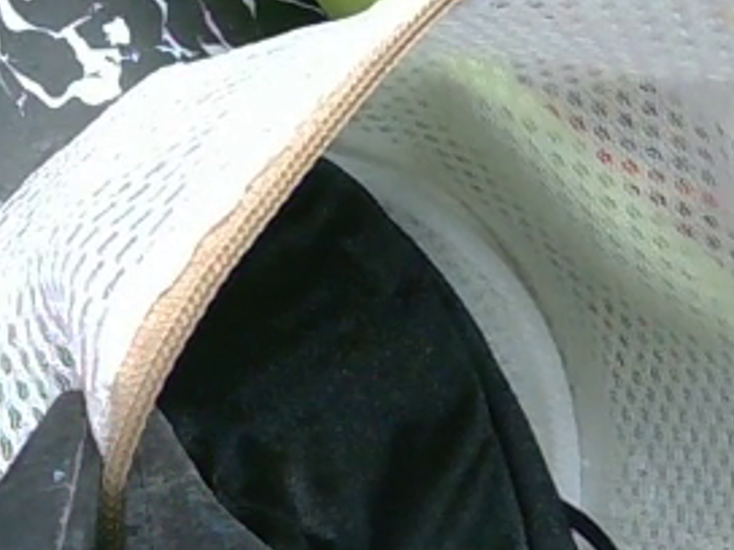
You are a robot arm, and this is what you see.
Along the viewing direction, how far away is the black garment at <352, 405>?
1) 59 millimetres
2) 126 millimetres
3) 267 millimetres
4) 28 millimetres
3
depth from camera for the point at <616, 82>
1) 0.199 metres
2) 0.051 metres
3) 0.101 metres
1
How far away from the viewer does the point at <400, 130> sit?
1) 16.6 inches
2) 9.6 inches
2
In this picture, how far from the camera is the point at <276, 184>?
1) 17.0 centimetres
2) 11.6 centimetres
2
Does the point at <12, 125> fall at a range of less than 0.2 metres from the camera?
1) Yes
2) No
2
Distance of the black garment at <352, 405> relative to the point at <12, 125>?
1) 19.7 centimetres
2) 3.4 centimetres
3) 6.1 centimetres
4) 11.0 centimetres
4
